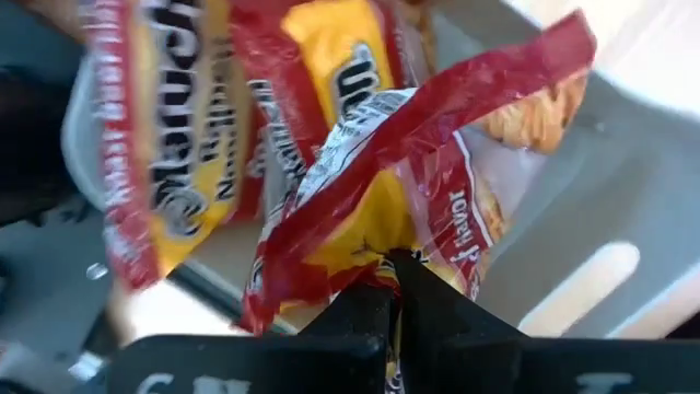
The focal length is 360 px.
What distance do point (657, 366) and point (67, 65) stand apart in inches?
9.92

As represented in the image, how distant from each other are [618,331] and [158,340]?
273 mm

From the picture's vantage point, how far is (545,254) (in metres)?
0.210

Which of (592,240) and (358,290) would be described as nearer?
(358,290)

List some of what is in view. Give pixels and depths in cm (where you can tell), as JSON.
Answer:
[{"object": "red-pink Maruchan packet", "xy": [361, 186]}, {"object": "light tray", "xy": [623, 208], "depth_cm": 19.6}]

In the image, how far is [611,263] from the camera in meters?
0.207

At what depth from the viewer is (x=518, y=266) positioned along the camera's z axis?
0.705ft

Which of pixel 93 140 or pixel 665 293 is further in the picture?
pixel 665 293

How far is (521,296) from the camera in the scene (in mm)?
222

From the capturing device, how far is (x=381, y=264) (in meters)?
0.093

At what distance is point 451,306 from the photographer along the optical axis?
0.069 metres

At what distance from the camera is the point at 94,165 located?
18.3 centimetres

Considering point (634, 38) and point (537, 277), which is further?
point (537, 277)

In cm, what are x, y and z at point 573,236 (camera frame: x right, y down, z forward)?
(12.8, 2.1, 20.5)

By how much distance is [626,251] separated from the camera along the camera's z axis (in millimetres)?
204

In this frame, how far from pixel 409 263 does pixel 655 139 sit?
6.88 inches

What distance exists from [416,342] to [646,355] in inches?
1.76

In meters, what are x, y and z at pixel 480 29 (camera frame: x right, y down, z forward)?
(0.063, -0.085, 0.175)
